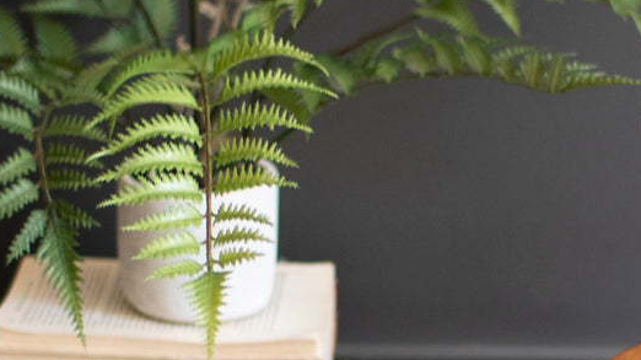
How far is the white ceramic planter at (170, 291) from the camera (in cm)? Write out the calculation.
Endpoints: (117, 254), (277, 254)
Actual size: about 13.4 cm
Apparent size = 277 - 117 = 160 px
Focal length: about 1570 px
Distance from the camera = focal length * actual size / apparent size = 1570 * 13.4 / 160 = 131.5 cm
